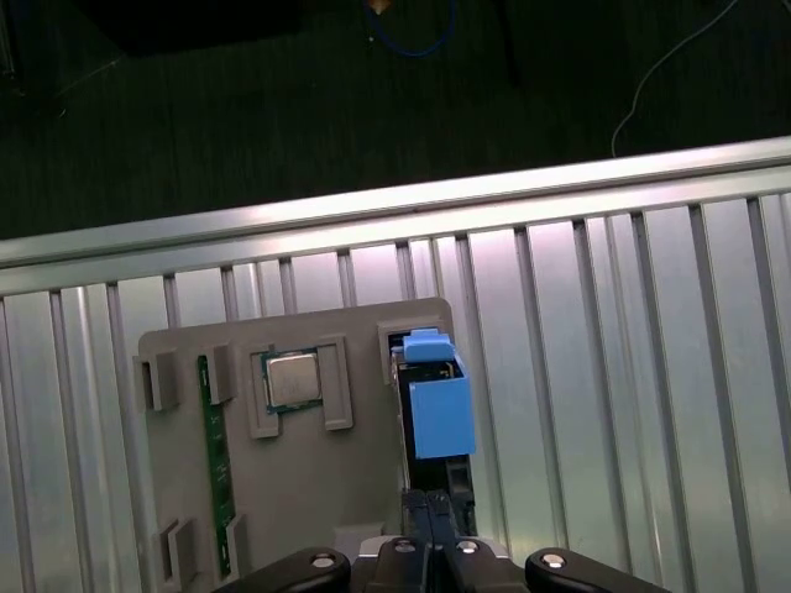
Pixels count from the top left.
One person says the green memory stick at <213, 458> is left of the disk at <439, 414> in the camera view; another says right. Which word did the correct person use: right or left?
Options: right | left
left
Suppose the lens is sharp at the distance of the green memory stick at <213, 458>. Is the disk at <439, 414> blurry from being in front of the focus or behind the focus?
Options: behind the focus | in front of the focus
in front of the focus
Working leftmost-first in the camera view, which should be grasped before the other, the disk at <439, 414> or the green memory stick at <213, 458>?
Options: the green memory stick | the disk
the green memory stick
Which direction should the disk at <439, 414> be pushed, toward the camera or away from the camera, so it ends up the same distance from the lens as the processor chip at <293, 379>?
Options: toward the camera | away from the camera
away from the camera
